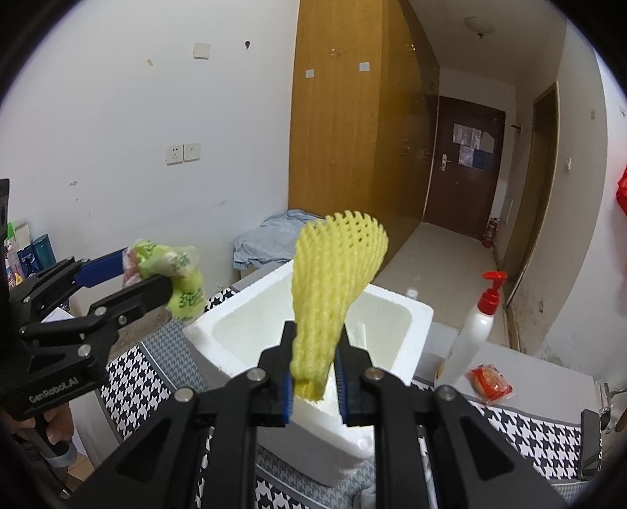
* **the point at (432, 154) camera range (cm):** 294.8
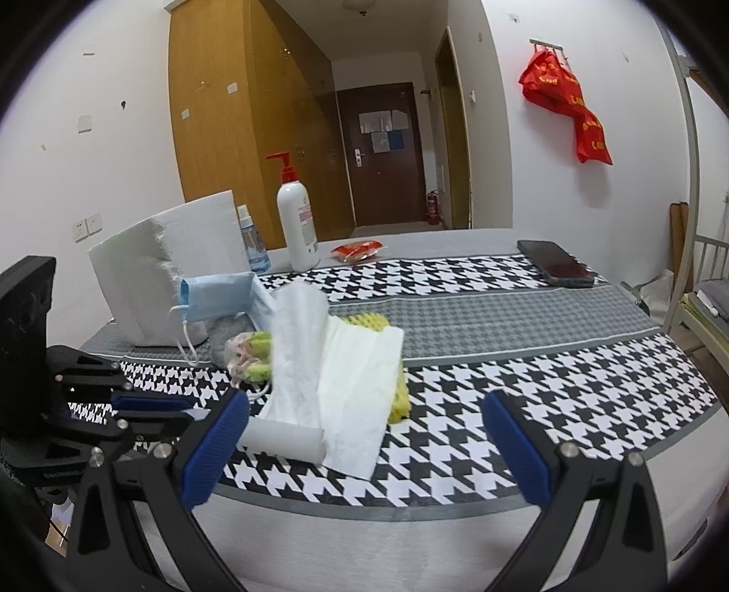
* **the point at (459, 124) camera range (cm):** 213.0
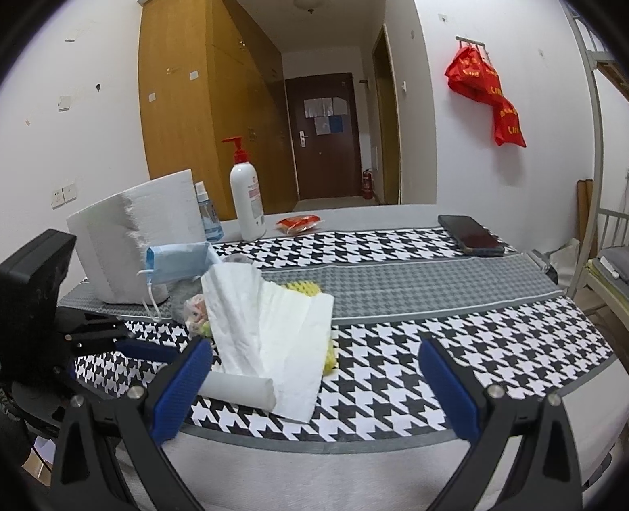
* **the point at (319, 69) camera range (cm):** 304.1
